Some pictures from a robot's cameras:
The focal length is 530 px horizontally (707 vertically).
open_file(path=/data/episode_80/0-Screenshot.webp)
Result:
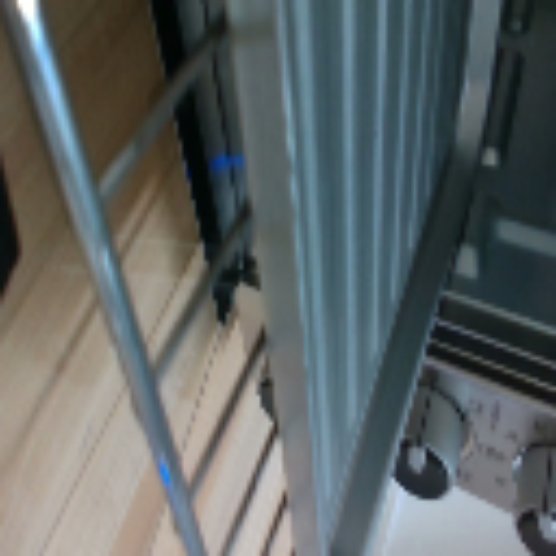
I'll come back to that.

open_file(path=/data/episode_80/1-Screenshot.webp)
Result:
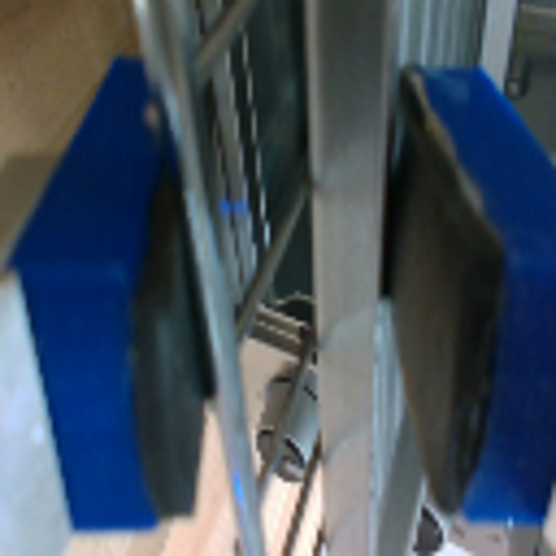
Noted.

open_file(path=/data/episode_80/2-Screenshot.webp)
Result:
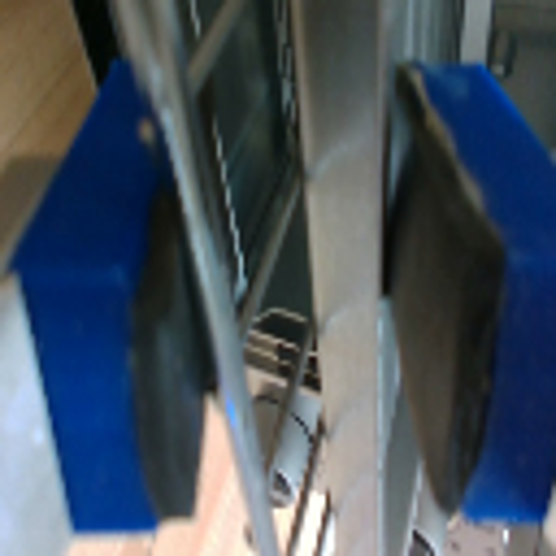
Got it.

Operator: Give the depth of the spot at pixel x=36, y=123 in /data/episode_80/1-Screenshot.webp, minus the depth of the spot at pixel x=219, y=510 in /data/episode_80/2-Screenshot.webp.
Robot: -16.1 cm
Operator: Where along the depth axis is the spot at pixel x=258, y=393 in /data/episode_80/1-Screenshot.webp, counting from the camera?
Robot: about 27.7 cm
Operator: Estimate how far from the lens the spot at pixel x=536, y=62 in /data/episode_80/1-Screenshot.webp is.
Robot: about 33.0 cm
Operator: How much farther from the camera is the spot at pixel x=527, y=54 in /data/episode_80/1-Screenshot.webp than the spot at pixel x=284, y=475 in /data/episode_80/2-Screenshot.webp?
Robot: 9.2 cm
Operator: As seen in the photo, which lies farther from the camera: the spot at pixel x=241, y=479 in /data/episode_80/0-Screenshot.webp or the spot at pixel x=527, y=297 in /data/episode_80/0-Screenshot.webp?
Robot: the spot at pixel x=241, y=479 in /data/episode_80/0-Screenshot.webp
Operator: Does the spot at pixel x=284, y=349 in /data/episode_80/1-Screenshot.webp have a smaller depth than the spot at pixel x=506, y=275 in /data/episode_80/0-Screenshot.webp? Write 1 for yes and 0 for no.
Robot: 0
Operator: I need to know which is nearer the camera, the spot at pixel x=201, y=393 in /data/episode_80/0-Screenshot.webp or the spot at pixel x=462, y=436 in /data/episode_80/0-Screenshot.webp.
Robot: the spot at pixel x=462, y=436 in /data/episode_80/0-Screenshot.webp
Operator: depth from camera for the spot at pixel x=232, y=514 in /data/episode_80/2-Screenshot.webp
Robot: about 36.5 cm
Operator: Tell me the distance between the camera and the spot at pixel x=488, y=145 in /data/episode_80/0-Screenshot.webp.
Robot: about 26.4 cm
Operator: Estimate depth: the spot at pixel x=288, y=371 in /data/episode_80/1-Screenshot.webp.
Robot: about 26.4 cm
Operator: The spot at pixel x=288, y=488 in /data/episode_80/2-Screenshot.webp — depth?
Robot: about 24.1 cm
